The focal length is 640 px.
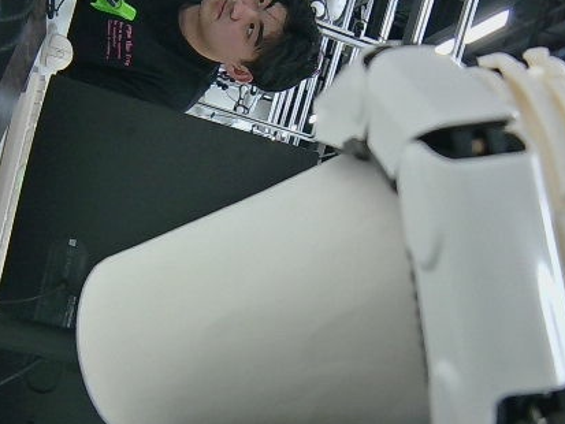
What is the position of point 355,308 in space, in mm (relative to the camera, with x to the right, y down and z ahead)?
(12, 16, 107)

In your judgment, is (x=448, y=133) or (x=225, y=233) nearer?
(x=448, y=133)

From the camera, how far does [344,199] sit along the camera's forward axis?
11.5 cm

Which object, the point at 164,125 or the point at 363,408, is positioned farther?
the point at 164,125

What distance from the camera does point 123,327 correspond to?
0.122 metres

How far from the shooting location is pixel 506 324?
0.085 meters

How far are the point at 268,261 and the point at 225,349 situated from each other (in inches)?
0.69

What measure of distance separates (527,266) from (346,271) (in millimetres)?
32

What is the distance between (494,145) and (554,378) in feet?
0.108

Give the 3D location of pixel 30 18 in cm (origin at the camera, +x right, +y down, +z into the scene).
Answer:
(-26.9, -20.7, 69.3)

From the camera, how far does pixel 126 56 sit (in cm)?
135.4

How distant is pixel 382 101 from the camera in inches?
4.20

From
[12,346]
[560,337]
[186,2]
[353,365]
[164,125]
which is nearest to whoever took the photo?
[560,337]

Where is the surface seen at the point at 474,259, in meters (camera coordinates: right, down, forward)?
(0.026, 0.007, 0.088)

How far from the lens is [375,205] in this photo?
11.2 cm

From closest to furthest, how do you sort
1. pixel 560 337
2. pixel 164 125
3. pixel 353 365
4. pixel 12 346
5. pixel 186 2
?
pixel 560 337
pixel 353 365
pixel 12 346
pixel 164 125
pixel 186 2

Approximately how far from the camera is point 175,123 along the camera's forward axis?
728 millimetres

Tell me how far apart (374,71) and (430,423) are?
0.206ft

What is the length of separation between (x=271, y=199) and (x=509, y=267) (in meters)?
0.052

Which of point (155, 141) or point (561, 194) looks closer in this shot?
point (561, 194)

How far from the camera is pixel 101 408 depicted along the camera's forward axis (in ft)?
0.410

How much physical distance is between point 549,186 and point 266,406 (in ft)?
0.200

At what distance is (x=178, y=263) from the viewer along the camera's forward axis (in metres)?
0.124
